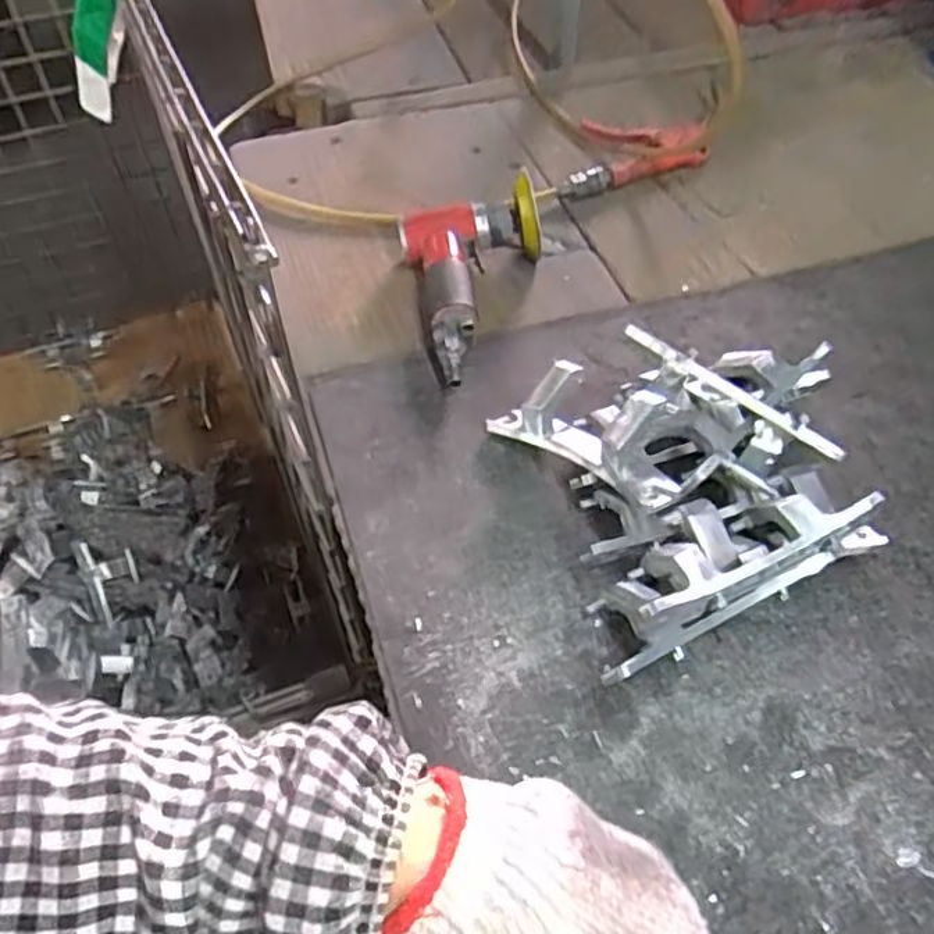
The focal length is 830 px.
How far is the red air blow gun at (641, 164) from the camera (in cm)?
79.1
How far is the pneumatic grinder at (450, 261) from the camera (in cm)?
64.9
